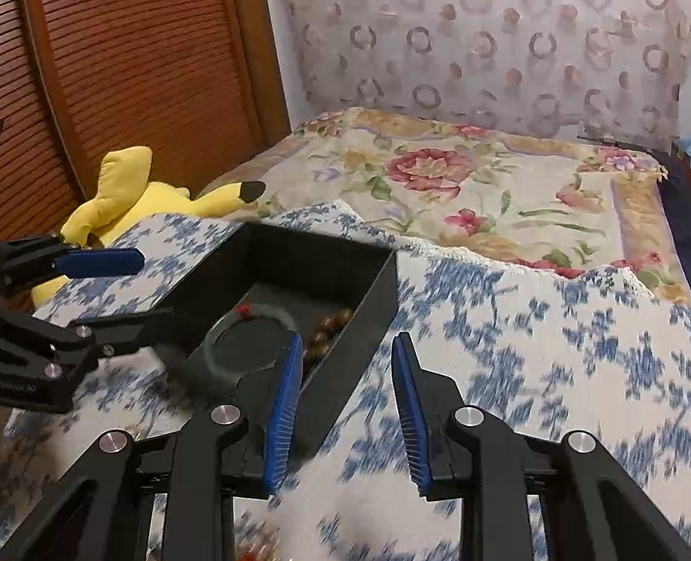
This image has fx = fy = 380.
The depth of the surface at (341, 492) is 18.0cm.
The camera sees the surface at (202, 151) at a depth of 109.7cm.
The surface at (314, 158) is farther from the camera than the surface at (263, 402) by 103.6cm.
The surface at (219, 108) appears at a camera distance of 111.1cm.
